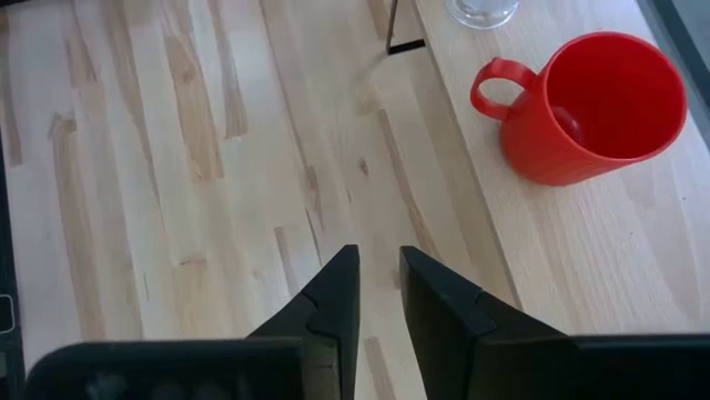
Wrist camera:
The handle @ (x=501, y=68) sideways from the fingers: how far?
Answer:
right 0.088m
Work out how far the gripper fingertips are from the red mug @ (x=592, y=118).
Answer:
about 0.257m
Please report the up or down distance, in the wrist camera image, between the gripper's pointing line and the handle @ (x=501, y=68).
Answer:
up 0.053m
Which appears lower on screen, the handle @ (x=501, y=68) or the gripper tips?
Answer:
the gripper tips
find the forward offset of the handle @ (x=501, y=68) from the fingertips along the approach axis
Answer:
about 0.159m
